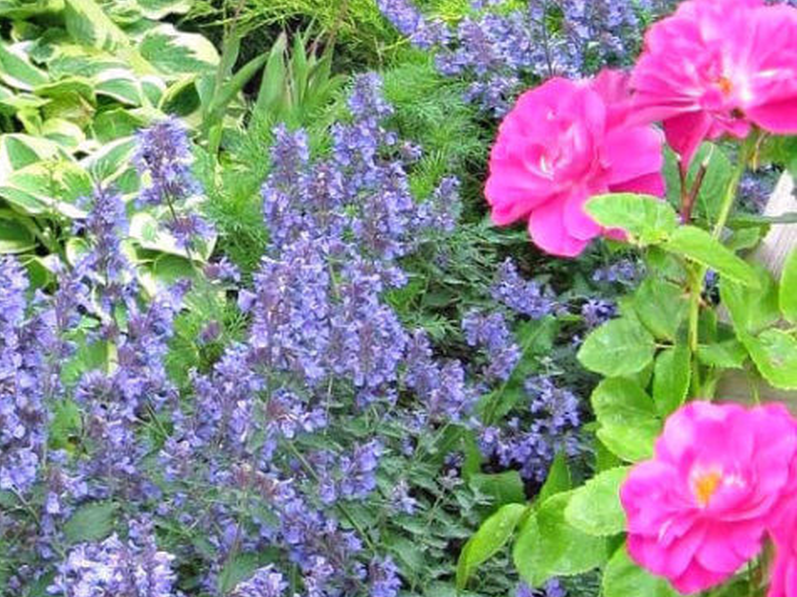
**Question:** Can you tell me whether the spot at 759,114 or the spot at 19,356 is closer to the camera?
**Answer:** the spot at 759,114

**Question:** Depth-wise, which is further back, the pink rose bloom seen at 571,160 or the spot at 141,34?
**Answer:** the spot at 141,34

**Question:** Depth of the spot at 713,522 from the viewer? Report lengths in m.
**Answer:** 1.04 metres

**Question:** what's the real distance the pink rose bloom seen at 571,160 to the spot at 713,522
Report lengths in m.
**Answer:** 0.24 metres

